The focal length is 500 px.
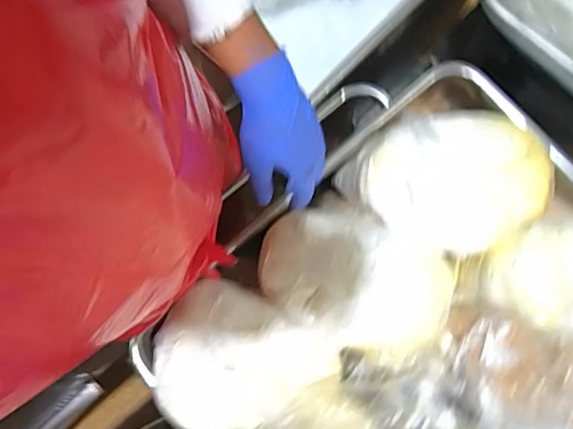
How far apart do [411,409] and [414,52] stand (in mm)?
808

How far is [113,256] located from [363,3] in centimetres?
114.1

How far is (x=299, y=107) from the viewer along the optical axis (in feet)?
1.567

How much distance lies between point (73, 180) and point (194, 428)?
472 millimetres

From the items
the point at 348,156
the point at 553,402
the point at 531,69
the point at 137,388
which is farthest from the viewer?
the point at 137,388

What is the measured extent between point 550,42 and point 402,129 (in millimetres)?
324

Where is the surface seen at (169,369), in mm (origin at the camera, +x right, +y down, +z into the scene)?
(-143, 189, 604)

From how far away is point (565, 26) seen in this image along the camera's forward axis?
0.779 meters

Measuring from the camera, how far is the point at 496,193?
0.683 meters

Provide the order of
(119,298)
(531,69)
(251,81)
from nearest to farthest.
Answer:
1. (119,298)
2. (251,81)
3. (531,69)

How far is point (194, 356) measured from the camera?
1.967 feet

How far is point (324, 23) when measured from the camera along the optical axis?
1302 mm

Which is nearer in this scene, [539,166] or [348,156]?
[539,166]

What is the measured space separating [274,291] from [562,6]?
0.610 metres

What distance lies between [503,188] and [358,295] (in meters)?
0.253

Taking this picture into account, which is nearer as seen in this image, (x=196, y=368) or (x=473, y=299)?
(x=196, y=368)

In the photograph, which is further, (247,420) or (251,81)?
(247,420)

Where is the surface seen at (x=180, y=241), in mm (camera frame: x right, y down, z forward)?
(-80, 20, 376)

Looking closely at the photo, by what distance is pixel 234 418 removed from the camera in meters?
0.618

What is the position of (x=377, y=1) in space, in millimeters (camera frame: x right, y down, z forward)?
(222, -523, 1246)

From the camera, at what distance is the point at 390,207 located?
0.675 meters

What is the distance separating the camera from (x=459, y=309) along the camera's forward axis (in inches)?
26.40

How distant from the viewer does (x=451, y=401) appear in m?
0.602
